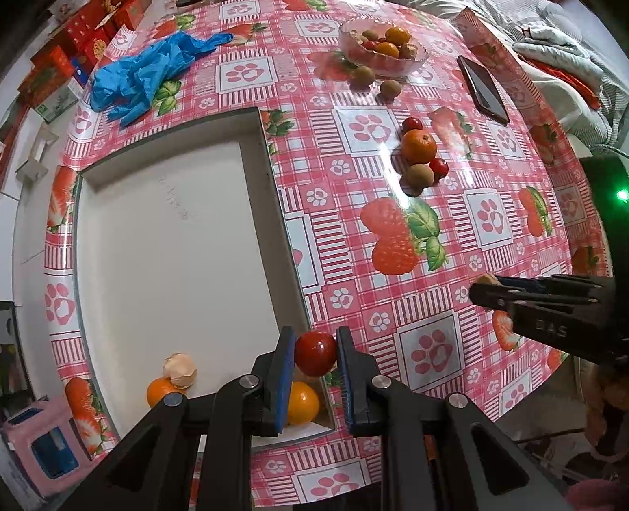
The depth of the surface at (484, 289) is 14.6 cm.
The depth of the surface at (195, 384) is 18.4 cm.
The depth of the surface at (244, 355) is 19.5 cm.
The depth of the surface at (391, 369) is 20.9 cm.
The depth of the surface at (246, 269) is 20.8 cm.
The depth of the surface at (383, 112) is 26.0 cm.
